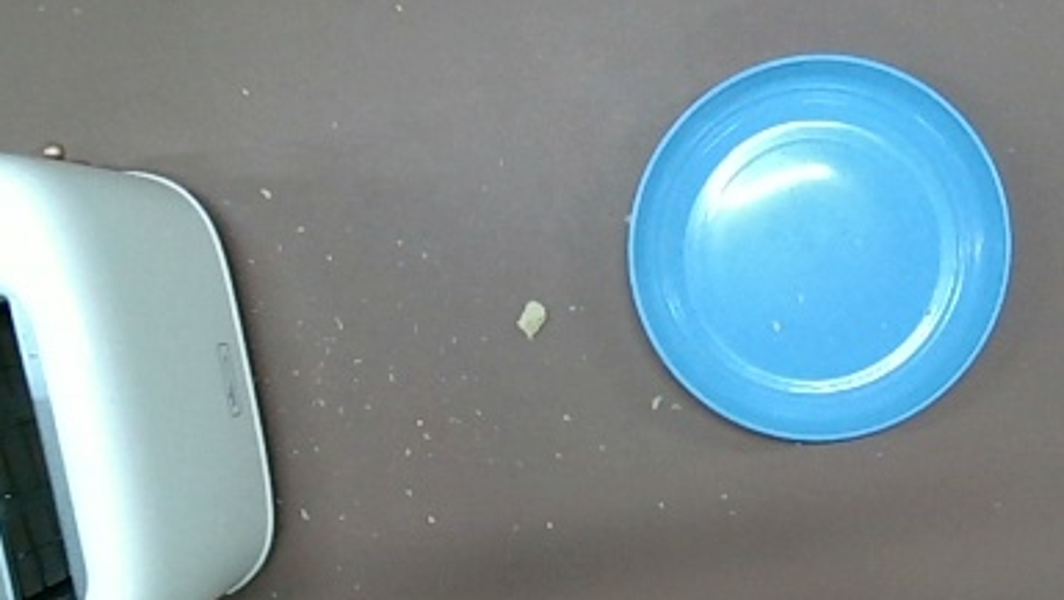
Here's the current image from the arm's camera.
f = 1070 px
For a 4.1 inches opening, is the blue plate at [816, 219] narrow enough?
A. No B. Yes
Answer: A
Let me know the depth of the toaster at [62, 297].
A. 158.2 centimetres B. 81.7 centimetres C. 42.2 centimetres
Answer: C
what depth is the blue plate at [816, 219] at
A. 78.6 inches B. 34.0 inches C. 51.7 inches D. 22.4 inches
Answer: D
